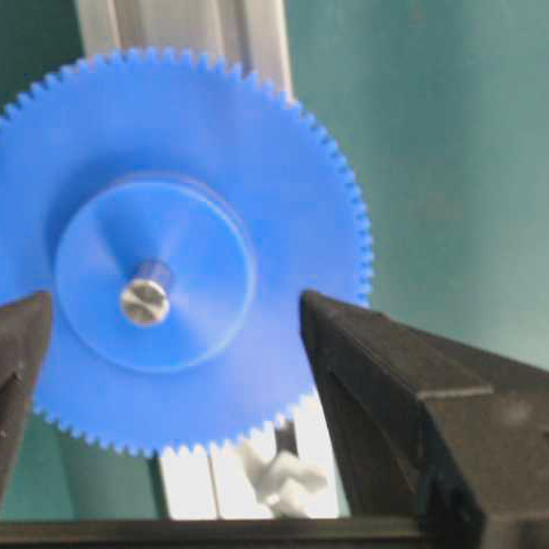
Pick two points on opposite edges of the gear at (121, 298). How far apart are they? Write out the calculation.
True size ~ 12.3 cm
Edges: (44, 415), (265, 85)
Size in the image = sqrt((265 - 44)**2 + (415 - 85)**2) = 397 px
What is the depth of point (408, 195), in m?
0.252
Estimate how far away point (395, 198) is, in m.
0.253
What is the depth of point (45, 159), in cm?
20.6
